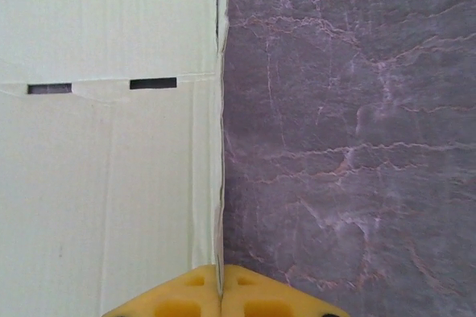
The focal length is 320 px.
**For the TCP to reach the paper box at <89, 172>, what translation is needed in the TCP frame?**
Estimate: 5.5cm to the left, 1.1cm up and 4.7cm forward.

